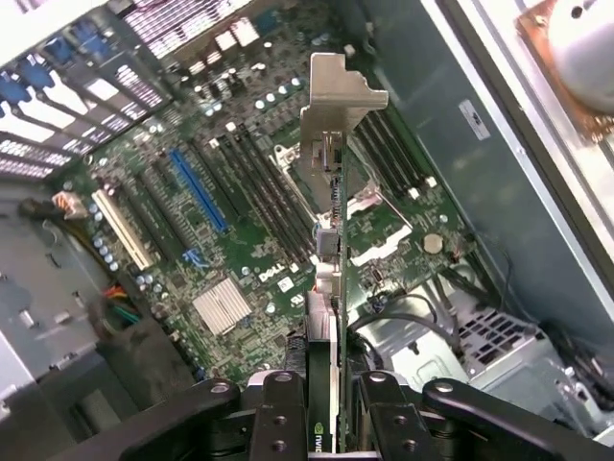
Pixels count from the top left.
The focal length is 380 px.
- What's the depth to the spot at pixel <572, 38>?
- Roughly 37.1 centimetres from the viewpoint.
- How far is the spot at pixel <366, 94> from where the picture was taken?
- Approximately 11.6 centimetres.
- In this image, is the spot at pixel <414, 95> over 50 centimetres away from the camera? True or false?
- false
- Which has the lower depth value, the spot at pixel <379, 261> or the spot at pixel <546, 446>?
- The spot at pixel <546, 446>, I think.
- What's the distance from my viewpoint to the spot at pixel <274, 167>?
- Somewhere near 37.1 centimetres.
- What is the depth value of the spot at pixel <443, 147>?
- It's about 33.0 centimetres away.
